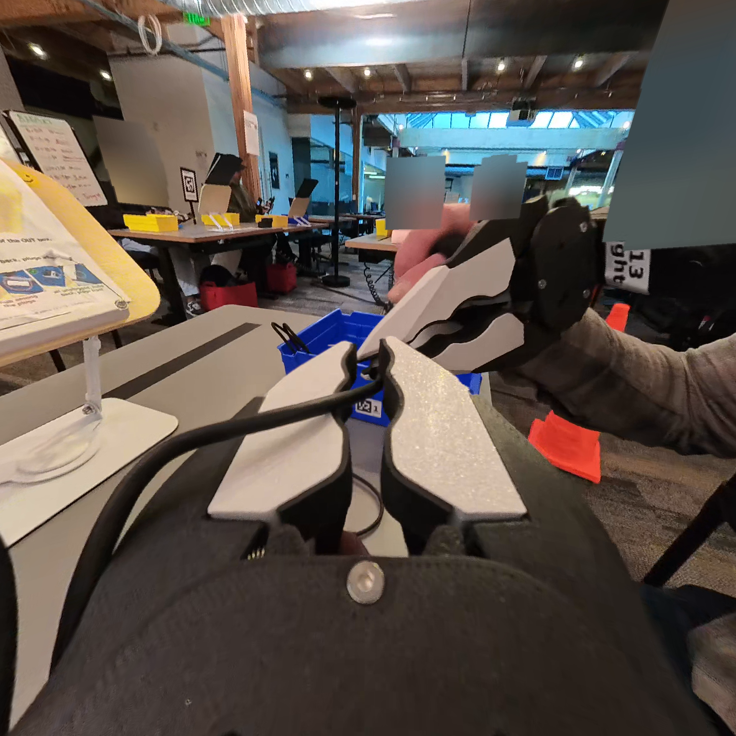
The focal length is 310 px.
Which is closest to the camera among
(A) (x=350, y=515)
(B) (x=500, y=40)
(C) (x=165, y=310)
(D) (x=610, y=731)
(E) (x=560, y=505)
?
(D) (x=610, y=731)

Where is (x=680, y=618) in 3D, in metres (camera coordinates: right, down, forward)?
(0.287, 0.230, 0.284)

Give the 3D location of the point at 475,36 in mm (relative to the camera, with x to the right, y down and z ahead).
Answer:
(1099, -3392, 3157)

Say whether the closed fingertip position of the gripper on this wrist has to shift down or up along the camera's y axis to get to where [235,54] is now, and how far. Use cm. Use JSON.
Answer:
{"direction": "up", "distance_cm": 359.6}

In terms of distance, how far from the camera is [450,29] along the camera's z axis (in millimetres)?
3182

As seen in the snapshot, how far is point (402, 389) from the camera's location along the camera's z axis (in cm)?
9.6

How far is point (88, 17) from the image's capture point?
3859 mm

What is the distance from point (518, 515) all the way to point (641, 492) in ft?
5.557

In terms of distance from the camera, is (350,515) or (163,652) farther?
(350,515)

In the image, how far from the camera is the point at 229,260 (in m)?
3.463

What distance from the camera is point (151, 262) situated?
2650mm

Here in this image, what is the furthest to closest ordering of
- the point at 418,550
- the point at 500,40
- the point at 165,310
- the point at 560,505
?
the point at 500,40
the point at 165,310
the point at 418,550
the point at 560,505

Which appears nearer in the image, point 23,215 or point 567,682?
point 567,682

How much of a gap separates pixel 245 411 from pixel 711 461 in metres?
2.177

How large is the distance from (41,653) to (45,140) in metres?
1.810

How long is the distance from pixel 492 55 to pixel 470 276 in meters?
4.579

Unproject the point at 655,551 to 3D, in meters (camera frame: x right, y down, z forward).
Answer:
(0.973, 0.619, 1.044)

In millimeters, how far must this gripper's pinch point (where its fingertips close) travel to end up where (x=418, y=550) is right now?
249

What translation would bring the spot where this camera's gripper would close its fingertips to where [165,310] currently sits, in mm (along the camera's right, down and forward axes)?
(-1895, -529, 2745)

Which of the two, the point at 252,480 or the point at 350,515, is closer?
the point at 252,480

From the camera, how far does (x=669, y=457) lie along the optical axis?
145.7cm

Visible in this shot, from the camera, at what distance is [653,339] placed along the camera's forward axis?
8.626 ft

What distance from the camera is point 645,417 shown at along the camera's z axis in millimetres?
315

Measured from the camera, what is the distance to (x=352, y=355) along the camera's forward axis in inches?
4.66

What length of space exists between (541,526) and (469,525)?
0.045ft

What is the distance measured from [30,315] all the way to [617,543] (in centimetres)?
155.7

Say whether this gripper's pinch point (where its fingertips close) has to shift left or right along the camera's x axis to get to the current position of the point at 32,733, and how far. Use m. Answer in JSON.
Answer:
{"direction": "left", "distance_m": 0.042}
